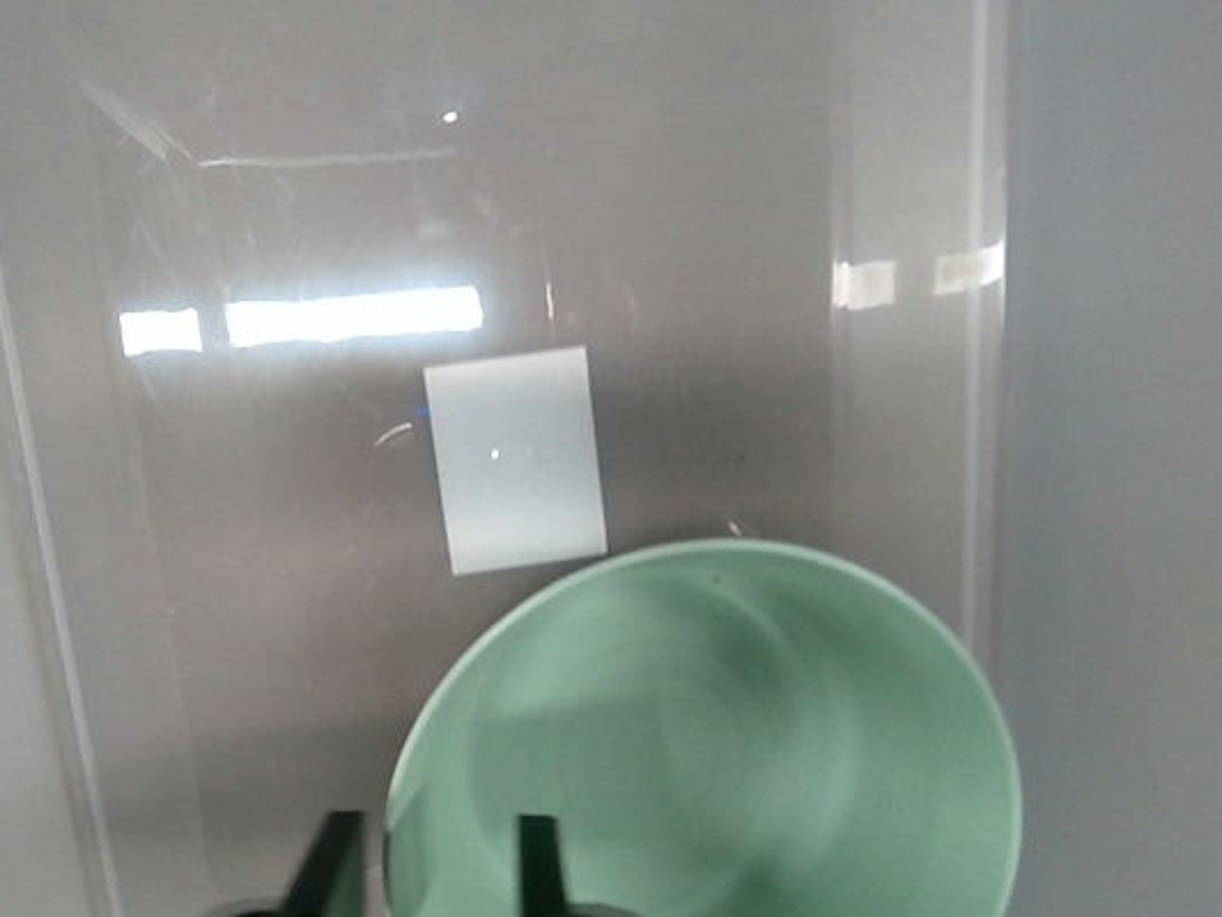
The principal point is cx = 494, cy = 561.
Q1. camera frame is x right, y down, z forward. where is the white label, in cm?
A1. (0.6, -2.3, 19.6)

